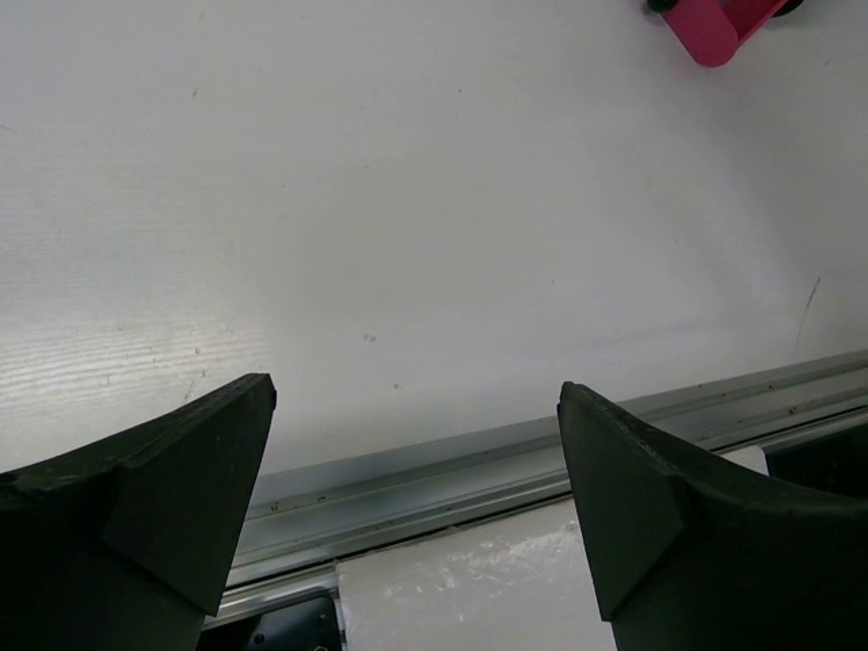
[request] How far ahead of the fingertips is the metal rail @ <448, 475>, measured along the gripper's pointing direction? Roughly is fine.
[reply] about 4 inches
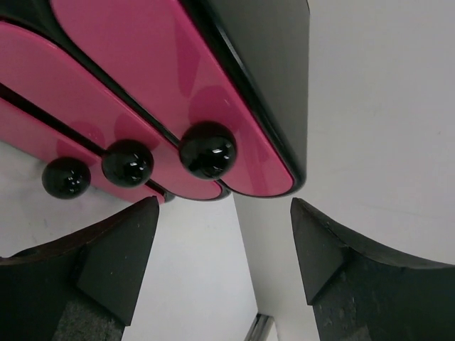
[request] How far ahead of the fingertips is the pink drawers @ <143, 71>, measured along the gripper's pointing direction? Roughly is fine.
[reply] about 1 inch
